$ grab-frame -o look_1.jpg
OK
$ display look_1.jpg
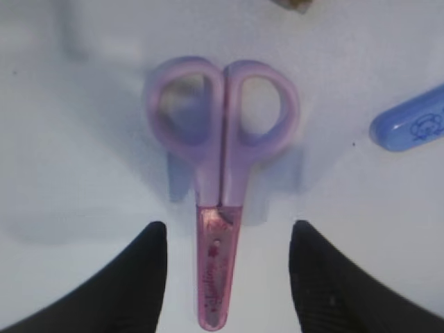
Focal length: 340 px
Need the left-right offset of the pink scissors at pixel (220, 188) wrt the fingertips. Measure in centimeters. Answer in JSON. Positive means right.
{"right_cm": -0.3}

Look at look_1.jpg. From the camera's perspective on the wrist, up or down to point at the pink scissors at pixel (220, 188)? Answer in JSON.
{"result": "up"}

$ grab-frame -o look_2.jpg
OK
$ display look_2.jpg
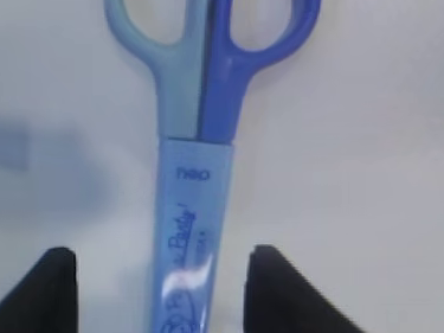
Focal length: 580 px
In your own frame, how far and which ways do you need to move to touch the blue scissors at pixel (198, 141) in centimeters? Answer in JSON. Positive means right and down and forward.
{"right_cm": 0.9, "down_cm": -2.0, "forward_cm": 4.1}

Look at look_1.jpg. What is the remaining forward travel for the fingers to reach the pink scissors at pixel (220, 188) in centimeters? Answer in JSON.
{"result_cm": 2.1}

